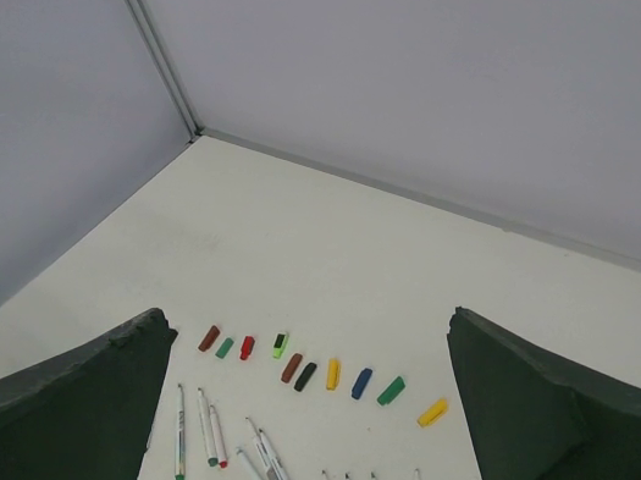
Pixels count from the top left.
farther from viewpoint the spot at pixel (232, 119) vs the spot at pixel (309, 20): the spot at pixel (232, 119)
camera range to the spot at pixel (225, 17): 32.6 inches
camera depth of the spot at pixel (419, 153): 30.5 inches
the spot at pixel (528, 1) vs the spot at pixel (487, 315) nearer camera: the spot at pixel (528, 1)
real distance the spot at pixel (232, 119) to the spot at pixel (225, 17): 9.2 inches
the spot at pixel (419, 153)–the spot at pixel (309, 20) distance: 10.4 inches
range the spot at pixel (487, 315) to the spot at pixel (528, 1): 14.9 inches
